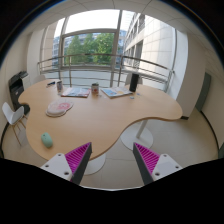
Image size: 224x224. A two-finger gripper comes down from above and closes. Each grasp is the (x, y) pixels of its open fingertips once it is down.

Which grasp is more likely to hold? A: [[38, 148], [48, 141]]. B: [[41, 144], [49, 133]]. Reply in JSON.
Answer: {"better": "B", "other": "finger_hits_object"}

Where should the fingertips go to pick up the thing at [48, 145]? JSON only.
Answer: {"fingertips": [[42, 144], [52, 136]]}

